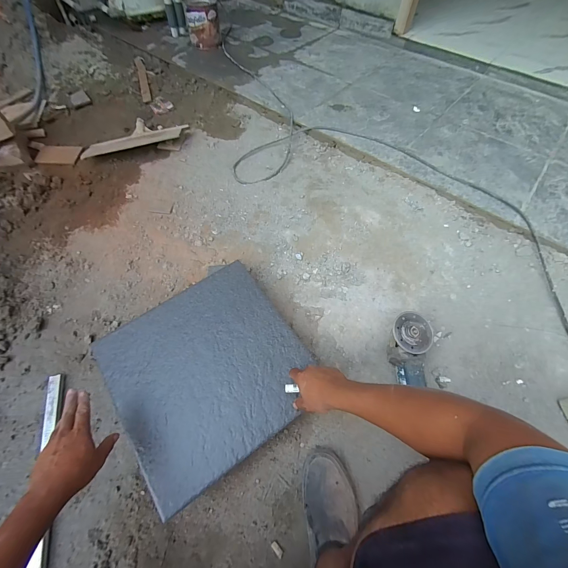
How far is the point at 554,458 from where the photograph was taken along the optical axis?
21.7 cm

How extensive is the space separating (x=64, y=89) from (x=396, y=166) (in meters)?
1.523

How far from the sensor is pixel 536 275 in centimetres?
78.3

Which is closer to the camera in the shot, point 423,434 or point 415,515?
point 415,515

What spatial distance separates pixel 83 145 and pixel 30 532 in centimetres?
123.2

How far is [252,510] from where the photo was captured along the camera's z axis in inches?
23.31

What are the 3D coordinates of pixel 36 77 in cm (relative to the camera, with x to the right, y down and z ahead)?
(-115.5, -96.6, 133.7)

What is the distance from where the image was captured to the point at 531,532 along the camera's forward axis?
0.606ft

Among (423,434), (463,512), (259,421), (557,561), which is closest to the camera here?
(557,561)

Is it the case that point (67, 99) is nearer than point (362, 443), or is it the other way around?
point (362, 443)

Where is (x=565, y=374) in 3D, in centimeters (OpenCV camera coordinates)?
(66.6, 21.3, 67.7)

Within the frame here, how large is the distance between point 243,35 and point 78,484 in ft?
6.585

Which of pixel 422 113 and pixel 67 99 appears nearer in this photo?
pixel 422 113

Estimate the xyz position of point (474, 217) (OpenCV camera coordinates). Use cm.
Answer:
(58.6, -20.3, 88.1)

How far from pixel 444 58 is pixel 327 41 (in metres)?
0.614

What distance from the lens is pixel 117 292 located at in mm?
835

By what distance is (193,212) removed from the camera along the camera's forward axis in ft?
3.178

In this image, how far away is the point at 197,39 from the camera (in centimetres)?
142.3

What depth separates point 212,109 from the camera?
125.6 cm

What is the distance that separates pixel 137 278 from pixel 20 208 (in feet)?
1.767

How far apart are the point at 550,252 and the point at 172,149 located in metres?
1.288

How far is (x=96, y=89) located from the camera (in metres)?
1.318

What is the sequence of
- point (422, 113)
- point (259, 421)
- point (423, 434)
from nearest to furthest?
point (423, 434), point (259, 421), point (422, 113)
